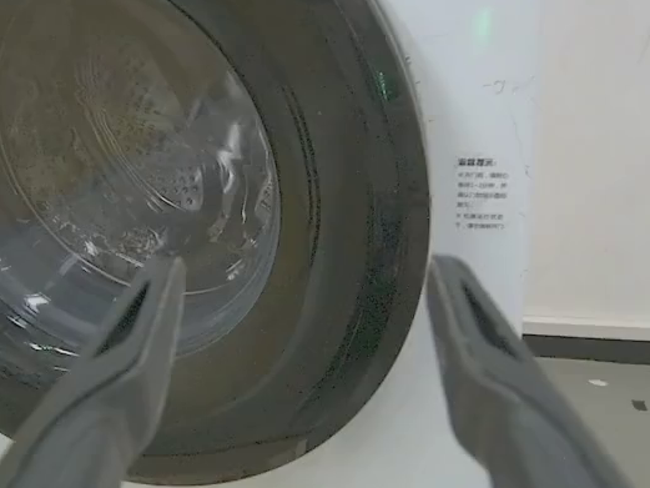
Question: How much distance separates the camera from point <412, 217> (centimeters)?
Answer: 34.4 centimeters

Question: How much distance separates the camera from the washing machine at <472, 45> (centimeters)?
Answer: 34.2 centimeters

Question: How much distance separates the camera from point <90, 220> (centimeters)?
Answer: 50.6 centimeters

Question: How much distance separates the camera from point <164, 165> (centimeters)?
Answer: 46.8 centimeters

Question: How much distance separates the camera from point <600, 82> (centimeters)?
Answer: 79.7 centimeters

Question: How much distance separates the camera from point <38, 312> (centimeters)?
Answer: 51.8 centimeters

